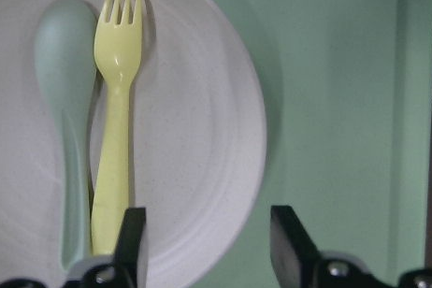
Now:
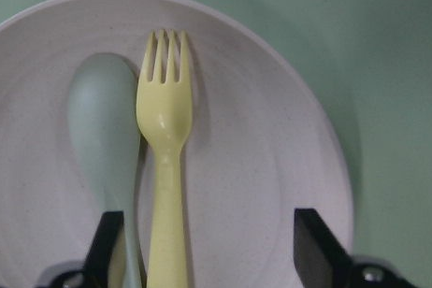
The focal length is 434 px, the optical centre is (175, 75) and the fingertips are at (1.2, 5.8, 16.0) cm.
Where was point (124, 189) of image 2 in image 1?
[80, 117]
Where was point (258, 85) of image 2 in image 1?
[200, 35]
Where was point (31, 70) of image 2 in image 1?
[4, 7]
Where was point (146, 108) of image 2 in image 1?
[103, 46]
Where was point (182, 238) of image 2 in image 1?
[126, 161]
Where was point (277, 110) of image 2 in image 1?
[214, 57]
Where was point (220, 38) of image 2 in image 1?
out of view
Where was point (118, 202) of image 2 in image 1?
[73, 128]
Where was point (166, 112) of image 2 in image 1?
[120, 51]
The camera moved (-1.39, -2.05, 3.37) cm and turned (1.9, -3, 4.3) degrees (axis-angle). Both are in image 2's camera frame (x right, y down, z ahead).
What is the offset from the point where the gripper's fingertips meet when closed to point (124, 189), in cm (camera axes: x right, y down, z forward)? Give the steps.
Match in image 1: (80, 117)
Lens distortion: small
Corrected for the turn = (80, 117) rotated by (-1.9, 3, -4.3) degrees = (107, 137)
Shift in y = 137 - 189 = -52 px
Pixels from centre = 137 - 75 = 62 px
Depth = (focal length · move down - pixels from centre · move ahead) / shift = (434 · (-2.05) - 62 · 3.37) / (-52) = (-889.7 - 208.94) / (-52) = -1098.64 / (-52) = 21.1 cm
Right of the camera = (x - centre x) · depth / focal length = (124 - 175) · 21.1 / 434 = -2.5 cm
Down from the camera = (y - centre y) · depth / focal length = (189 - 75) · 21.1 / 434 = 5.5 cm
Offset = (right, down, depth) - fingertips = (-2.5, 5.5, 21.1) - (1.2, 5.8, 16.0) = (-3.7, -0.3, 5.1) cm
Is that point where the fingertips would close? no
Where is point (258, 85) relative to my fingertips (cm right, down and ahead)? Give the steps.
Match in image 1: (200, 35)
Lens distortion: small
Corrected for the turn = (200, 35) rotated by (-1.9, 3, -4.3) degrees = (220, 47)
Shift in x = 220 - 258 = -38 px
Pixels from centre = 220 - 175 = 45 px
Depth = (focal length · move right - pixels from centre · move ahead) / shift = (434 · (-1.39) - 45 · 3.37) / (-38) = (-603.26 - 151.65) / (-38) = -754.91 / (-38) = 19.9 cm
Right of the camera = (x - centre x) · depth / focal length = (258 - 175) · 19.9 / 434 = 3.8 cm
Down from the camera = (y - centre y) · depth / focal length = (85 - 75) · 19.9 / 434 = 0.5 cm
Offset = (right, down, depth) - fingertips = (3.8, 0.5, 19.9) - (1.2, 5.8, 16.0) = (2.6, -5.3, 3.9) cm
Is that point where the fingertips would close? no
